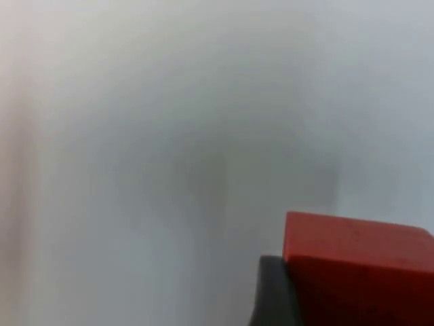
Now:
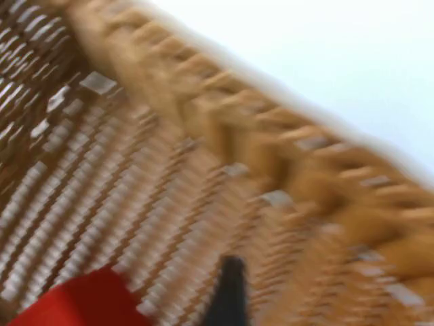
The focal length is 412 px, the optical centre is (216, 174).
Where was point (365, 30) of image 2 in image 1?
out of view
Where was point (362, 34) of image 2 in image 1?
out of view
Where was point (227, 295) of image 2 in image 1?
on the gripper
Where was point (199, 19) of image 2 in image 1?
out of view
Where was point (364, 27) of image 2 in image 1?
out of view
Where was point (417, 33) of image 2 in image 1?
out of view
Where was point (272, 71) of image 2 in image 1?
out of view
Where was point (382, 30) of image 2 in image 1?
out of view
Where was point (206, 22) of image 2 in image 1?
out of view
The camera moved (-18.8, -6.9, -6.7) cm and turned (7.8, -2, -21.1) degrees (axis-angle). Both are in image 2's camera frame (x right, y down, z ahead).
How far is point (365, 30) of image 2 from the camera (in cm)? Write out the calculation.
In image 1: out of view, so can't triangulate
Estimated depth ≈ 34.7 cm
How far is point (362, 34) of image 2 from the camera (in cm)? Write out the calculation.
In image 1: out of view, so can't triangulate
Estimated depth ≈ 34.7 cm
